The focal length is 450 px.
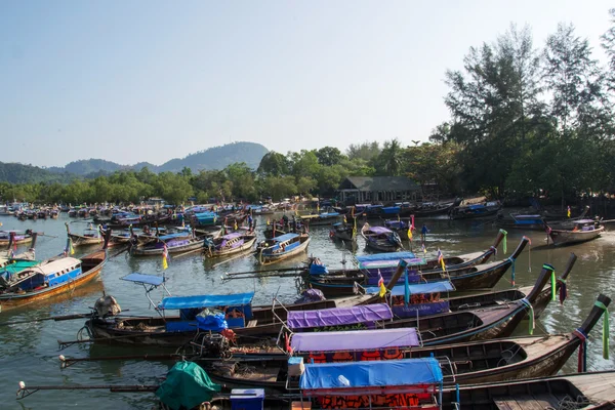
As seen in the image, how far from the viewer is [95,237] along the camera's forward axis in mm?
48375

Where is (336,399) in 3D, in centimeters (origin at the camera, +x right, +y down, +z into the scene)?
(68, 452, 1037)

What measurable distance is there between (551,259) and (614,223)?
1751cm

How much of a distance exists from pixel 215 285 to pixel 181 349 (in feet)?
38.0

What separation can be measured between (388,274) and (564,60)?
125 feet

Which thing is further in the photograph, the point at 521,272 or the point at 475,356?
the point at 521,272

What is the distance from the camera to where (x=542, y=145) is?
50750 millimetres

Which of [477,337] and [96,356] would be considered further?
[96,356]

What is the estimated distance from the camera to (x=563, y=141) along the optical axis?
45031mm

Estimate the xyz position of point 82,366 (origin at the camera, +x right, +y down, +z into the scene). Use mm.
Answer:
(-8493, 6094, 16812)

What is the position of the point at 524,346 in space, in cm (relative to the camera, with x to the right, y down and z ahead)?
(639, 418, 1312)

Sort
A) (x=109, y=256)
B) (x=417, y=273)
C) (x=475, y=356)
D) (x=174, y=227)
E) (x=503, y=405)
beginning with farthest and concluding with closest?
(x=174, y=227)
(x=109, y=256)
(x=417, y=273)
(x=475, y=356)
(x=503, y=405)

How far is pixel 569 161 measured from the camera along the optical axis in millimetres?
42094

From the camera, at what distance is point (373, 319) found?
14.4 metres

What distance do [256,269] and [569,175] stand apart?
31.9 m

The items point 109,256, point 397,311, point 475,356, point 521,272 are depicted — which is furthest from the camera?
point 109,256

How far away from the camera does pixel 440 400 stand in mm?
9906

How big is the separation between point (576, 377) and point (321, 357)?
643 centimetres

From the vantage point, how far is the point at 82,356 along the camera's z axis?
17.8 meters

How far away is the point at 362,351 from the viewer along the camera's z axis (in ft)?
40.1

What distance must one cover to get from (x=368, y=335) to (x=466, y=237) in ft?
106

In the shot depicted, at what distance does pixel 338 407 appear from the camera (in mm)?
10359

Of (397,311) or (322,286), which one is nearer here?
(397,311)
